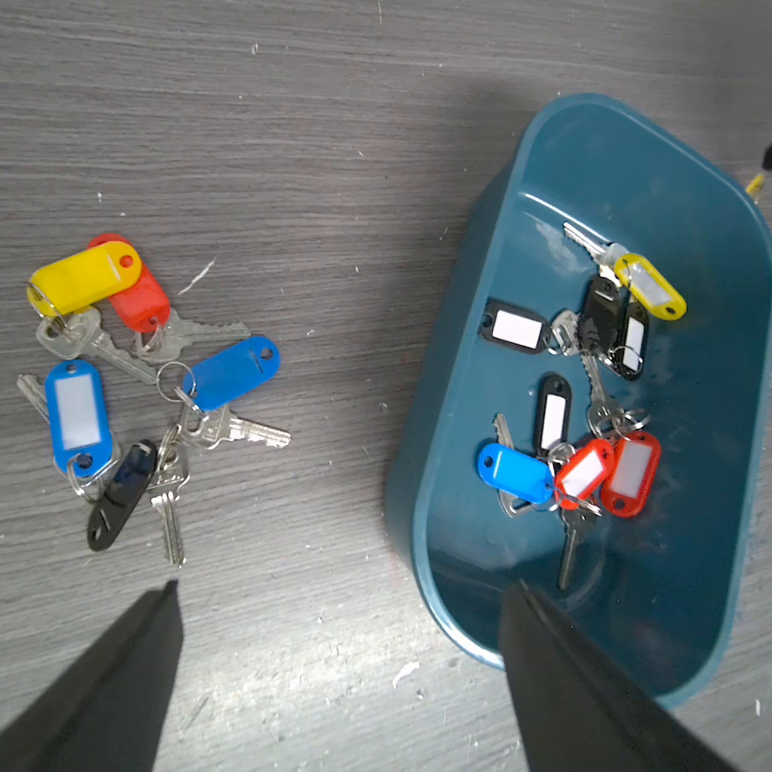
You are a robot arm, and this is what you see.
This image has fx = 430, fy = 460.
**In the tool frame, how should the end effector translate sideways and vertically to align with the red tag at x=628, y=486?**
right 169 mm, down 77 mm

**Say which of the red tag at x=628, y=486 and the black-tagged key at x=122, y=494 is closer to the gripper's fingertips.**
black-tagged key

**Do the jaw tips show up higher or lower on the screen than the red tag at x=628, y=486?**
lower

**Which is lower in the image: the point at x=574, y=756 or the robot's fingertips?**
the point at x=574, y=756

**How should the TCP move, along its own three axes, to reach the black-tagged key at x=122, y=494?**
left 89 mm, down 38 mm, forward 80 mm

